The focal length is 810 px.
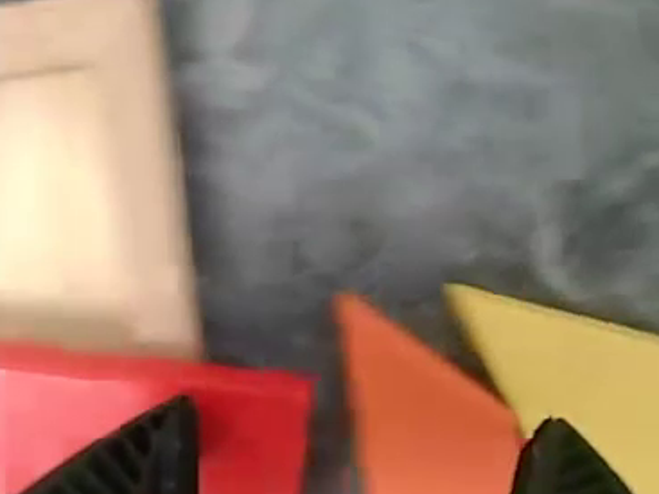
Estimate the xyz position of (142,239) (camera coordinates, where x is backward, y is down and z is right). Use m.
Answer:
(-0.129, -0.001, -0.030)

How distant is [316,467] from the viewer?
5.84 inches

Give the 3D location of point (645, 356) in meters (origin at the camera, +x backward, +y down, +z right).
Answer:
(-0.143, 0.018, 0.052)

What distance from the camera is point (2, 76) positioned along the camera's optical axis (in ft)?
0.400

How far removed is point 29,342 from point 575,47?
10.1cm

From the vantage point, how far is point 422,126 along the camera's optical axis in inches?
5.36

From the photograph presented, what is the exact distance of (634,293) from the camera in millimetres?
146

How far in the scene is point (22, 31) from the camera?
12.0 cm

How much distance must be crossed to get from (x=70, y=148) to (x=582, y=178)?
3.31 inches

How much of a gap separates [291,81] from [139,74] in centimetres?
2.5

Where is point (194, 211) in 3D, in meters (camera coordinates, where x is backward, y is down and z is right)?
(-0.136, -0.006, -0.023)

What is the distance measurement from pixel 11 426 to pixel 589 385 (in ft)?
0.316

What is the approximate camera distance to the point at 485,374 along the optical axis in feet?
0.483

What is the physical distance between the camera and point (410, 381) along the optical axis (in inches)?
5.35

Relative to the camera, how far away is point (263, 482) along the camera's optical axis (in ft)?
0.436

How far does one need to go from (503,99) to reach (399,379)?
48mm

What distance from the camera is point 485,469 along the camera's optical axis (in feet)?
0.459

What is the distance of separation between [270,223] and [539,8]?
54 millimetres
